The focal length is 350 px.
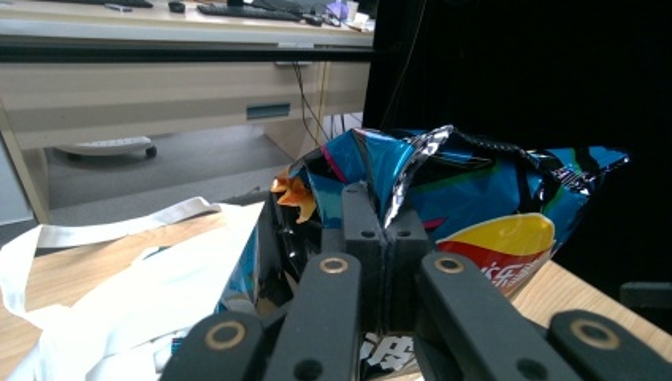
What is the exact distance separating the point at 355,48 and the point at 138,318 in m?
1.323

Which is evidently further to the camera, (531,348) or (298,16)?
(298,16)

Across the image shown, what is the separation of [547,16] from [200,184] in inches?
60.44

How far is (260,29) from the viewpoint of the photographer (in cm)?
124.9

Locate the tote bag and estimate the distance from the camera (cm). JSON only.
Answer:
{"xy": [159, 278], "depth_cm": 34.2}

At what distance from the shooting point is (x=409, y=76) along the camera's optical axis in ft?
4.659

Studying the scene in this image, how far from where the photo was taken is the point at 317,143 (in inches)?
70.56

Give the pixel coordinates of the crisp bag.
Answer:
(507,197)

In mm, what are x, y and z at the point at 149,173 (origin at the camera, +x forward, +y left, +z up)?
(1671, 910, 83)

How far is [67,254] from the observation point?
419 mm

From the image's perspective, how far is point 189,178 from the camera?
1.681 meters

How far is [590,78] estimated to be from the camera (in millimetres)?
1046

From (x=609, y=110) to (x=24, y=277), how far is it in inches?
53.01

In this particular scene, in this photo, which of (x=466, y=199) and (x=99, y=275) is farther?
(x=99, y=275)

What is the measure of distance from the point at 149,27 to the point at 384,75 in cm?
87.3

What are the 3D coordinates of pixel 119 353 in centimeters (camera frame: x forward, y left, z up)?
(30.2, 19.2, -14.4)

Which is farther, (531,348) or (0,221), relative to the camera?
(0,221)

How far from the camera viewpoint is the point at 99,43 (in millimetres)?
997

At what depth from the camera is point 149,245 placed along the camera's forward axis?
0.451m
